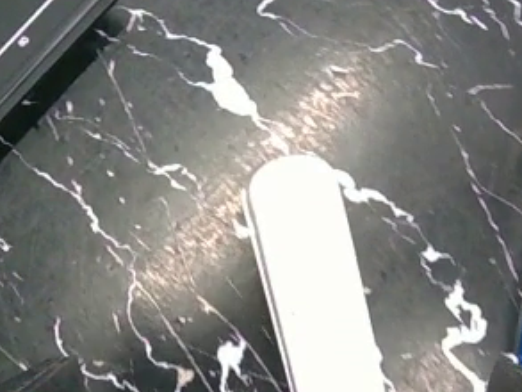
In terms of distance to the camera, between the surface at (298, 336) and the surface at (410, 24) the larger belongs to the surface at (410, 24).
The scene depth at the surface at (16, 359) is 25 cm.
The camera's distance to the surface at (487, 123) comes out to 27 cm.
